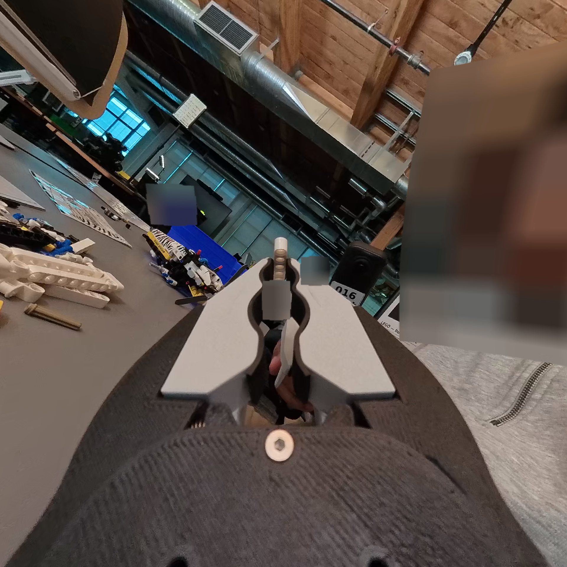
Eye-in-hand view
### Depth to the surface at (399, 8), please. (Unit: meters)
1.81 m.

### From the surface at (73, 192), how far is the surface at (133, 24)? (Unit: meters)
6.55 m.

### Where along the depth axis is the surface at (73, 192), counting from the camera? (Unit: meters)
0.46 m.

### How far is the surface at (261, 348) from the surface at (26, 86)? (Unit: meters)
7.03 m.

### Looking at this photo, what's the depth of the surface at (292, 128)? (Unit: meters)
3.96 m.

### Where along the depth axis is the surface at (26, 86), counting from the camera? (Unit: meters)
4.19 m.

